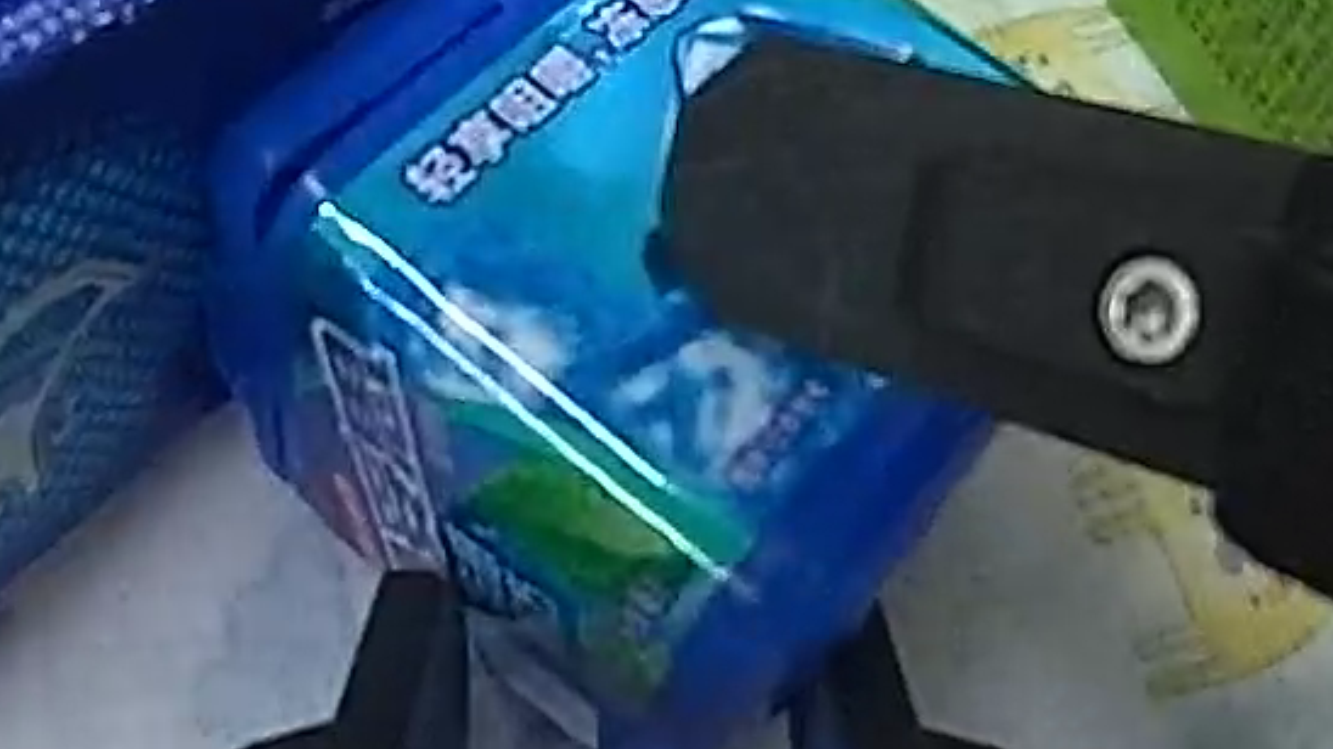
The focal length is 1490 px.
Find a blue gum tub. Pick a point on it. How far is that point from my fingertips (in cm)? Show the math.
Where the fingertips would meet: at (644, 635), depth ≈ 13.1 cm
Blue gum tub: at (580, 331), depth ≈ 10.0 cm
Forward = object depth - fingertip depth = 10.0 - 13.1 = -3.1 cm
Right of the fingertips ≈ -0.4 cm
Down from the fingertips ≈ -2.9 cm
Distance = √(forward² + right² + down²) = √((-3.1)² + (-0.4)² + (-2.9)²) = 4.3 cm
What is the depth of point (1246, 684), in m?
0.143
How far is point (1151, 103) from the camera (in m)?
0.190
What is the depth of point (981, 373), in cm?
7.6
